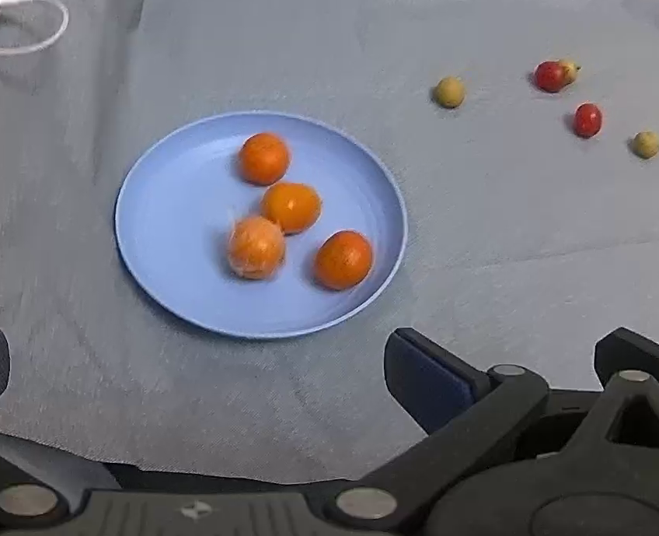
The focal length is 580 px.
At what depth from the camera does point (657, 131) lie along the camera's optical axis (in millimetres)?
531

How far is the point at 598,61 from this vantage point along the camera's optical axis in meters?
0.586

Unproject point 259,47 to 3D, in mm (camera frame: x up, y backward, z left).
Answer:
(218, -541, 65)

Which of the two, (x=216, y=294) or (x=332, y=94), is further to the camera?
(x=332, y=94)

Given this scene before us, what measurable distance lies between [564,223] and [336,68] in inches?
10.12

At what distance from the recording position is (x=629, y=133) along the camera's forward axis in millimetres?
524

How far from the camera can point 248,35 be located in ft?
1.805

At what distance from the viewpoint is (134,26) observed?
0.510m

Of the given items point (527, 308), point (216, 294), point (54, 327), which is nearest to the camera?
point (54, 327)

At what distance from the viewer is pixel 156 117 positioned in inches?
18.10

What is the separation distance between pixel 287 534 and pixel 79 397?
0.810ft

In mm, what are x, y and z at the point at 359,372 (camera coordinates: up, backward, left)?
(-65, -361, -20)

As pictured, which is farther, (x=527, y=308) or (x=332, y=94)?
(x=332, y=94)

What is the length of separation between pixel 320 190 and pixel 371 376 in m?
0.147

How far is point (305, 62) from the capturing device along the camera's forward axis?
53.2cm

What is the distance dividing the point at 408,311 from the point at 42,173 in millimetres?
252

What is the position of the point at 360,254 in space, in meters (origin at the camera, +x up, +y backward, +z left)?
(0.008, -0.371, -0.020)

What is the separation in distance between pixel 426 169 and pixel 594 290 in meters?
0.170

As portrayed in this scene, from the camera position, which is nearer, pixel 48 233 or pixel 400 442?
pixel 48 233

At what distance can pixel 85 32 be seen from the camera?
0.380m

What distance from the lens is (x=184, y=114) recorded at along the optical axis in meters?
0.469

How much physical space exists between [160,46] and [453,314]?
1.227 ft

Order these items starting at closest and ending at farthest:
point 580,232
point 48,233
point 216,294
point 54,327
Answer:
1. point 54,327
2. point 48,233
3. point 216,294
4. point 580,232
